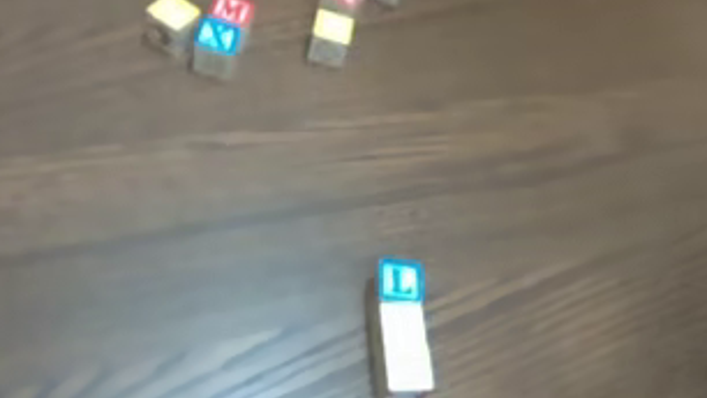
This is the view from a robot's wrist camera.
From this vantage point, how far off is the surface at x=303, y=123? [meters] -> 0.600 m.
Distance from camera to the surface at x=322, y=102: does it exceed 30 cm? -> Yes
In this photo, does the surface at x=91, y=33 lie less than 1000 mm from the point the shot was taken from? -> Yes
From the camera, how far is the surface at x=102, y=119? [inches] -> It's 21.8 in away.
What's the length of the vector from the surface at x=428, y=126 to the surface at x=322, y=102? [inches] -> approx 3.6 in
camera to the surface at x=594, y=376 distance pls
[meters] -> Estimated at 0.544 m.
